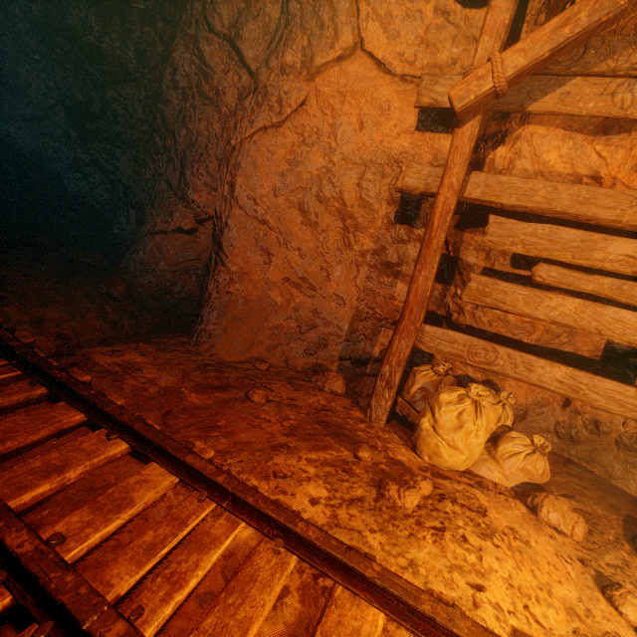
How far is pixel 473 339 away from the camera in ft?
9.16

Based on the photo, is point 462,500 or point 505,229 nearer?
point 462,500

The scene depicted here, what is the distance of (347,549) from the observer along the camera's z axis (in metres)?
1.50

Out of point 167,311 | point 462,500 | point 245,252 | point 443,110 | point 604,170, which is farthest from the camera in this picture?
point 167,311

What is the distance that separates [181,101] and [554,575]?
5.94 meters

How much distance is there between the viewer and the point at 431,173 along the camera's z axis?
2.76 metres

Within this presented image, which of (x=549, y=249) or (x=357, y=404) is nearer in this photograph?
(x=549, y=249)

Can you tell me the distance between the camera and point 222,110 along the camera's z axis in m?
3.90

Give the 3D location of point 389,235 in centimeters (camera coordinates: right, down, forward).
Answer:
(77, -89, 343)

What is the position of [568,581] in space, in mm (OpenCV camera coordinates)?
(1515, 1593, 1928)

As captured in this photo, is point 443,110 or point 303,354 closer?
point 443,110

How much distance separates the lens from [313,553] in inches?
59.8

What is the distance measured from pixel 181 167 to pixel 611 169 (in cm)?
455

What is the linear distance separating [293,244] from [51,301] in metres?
2.69

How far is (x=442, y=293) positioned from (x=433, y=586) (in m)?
2.54

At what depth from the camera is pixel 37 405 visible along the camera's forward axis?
7.13 feet

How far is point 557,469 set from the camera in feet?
9.91

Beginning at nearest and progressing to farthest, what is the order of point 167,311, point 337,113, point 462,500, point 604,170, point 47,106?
point 462,500 < point 604,170 < point 337,113 < point 167,311 < point 47,106

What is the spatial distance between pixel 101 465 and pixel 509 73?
3.57 meters

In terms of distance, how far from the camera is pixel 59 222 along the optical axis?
4.84m

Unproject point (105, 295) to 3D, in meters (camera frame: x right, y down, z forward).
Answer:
(-2.65, -0.29, 3.96)

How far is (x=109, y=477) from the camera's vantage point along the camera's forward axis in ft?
5.74

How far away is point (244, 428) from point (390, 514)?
1.20 meters
